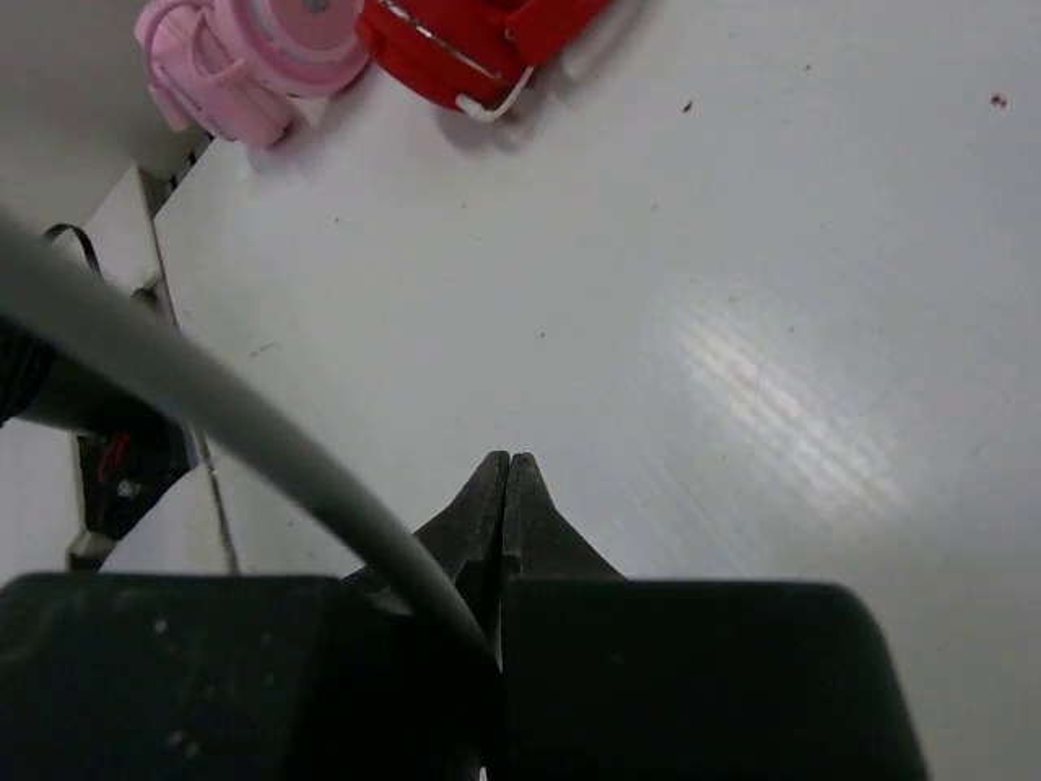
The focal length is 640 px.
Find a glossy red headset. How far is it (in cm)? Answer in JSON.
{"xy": [467, 56], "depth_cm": 28.5}
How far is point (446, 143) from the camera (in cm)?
34.4
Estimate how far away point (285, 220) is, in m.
0.415
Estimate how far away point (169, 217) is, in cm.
52.5
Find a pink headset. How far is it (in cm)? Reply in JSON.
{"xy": [225, 61], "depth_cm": 37.7}
